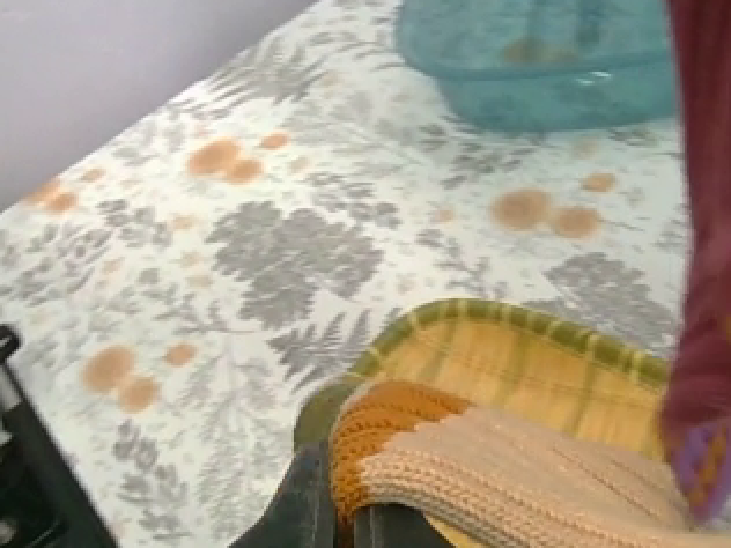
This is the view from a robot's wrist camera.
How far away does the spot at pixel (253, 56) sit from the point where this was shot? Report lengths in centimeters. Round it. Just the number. 86
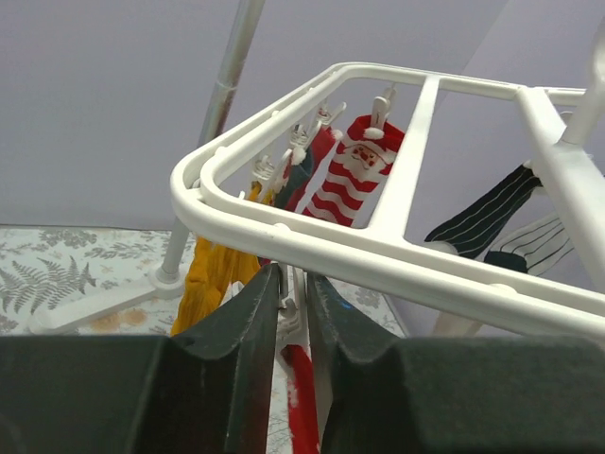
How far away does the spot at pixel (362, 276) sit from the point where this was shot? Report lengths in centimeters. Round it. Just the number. 12
